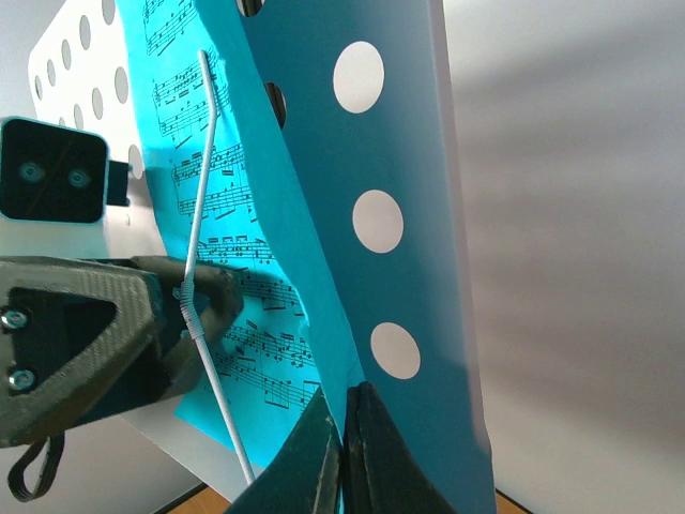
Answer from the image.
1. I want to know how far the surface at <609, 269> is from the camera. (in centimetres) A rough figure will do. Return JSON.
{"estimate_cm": 43}
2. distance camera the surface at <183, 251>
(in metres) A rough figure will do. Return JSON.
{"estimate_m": 0.19}
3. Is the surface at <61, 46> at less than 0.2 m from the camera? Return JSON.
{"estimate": false}
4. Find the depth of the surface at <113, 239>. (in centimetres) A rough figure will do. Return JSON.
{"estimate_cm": 29}
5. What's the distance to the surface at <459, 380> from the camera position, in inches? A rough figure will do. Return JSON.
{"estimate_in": 4}
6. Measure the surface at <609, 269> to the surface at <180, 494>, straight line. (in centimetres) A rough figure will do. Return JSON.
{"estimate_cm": 89}
